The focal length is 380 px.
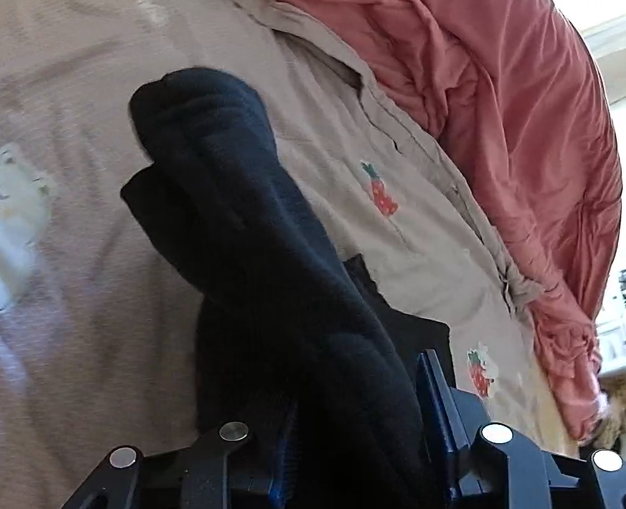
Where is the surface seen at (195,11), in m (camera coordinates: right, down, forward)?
(-0.118, -0.226, 0.287)

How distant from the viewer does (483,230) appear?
2.046 feet

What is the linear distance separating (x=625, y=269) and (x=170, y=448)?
8.549ft

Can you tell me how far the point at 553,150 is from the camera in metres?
0.661

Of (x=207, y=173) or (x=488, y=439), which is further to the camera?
(x=207, y=173)

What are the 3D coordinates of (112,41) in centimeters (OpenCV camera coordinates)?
(-15.0, -15.3, 21.2)

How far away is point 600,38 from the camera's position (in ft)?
6.541

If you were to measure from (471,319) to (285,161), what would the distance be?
1.220 feet

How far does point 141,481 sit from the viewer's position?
0.210 ft

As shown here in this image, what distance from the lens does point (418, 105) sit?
58.0 centimetres

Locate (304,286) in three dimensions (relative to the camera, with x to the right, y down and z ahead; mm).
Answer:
(-2, 8, 96)

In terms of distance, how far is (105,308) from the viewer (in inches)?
6.79

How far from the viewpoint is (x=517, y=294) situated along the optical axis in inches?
29.38

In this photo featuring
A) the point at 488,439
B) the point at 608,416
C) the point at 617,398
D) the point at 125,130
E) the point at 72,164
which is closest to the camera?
the point at 488,439

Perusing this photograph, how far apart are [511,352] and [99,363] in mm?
692

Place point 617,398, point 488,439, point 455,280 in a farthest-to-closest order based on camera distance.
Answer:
point 617,398, point 455,280, point 488,439

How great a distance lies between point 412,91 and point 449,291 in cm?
33.1

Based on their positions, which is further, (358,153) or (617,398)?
(617,398)

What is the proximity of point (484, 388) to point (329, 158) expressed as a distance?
37.3 cm

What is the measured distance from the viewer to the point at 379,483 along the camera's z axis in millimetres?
86

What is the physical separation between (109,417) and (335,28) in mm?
477

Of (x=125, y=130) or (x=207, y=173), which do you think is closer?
(x=207, y=173)

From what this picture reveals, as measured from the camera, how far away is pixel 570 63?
0.510 metres
